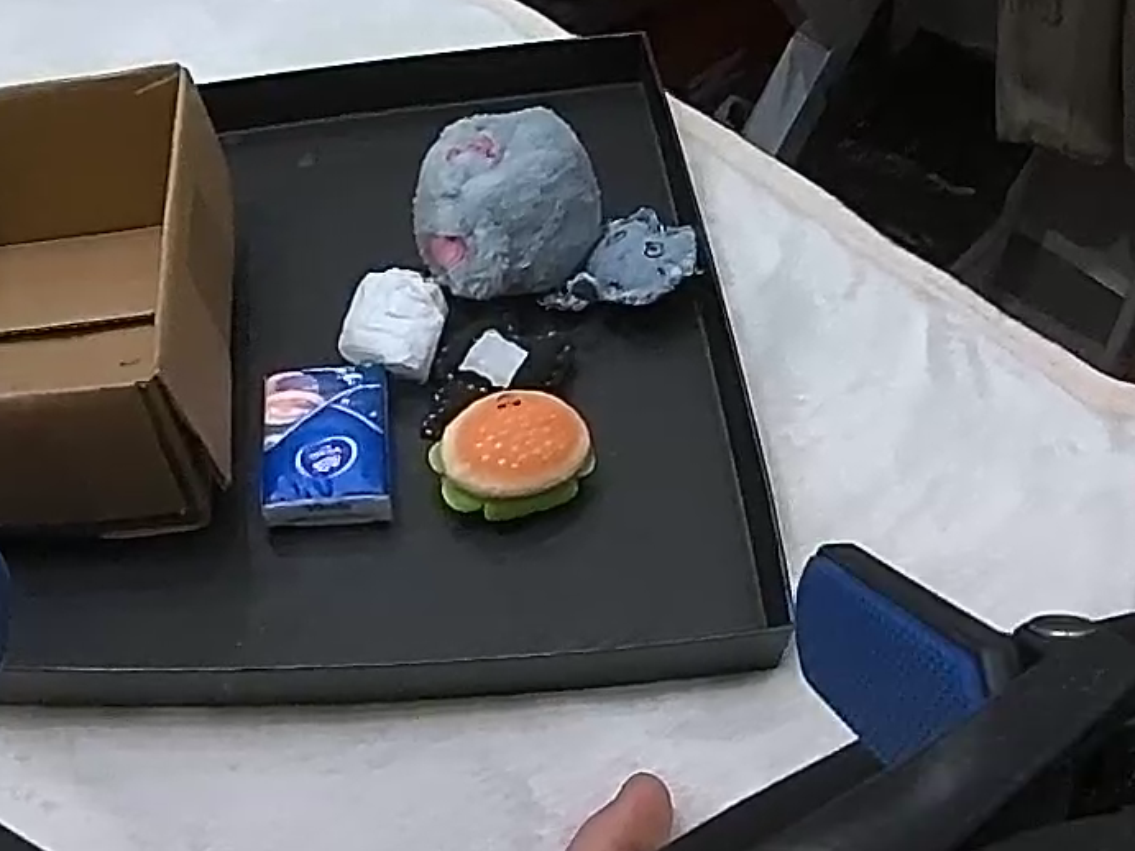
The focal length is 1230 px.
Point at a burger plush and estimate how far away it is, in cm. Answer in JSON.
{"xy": [511, 457], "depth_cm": 45.4}
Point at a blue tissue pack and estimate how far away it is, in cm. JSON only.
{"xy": [327, 446], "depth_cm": 47.7}
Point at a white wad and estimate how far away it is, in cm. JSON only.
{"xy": [396, 322], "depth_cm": 51.1}
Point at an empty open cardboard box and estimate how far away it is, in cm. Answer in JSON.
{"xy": [40, 322], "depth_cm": 55.7}
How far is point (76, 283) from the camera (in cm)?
57.3
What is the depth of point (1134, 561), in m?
0.392
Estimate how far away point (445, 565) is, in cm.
45.6
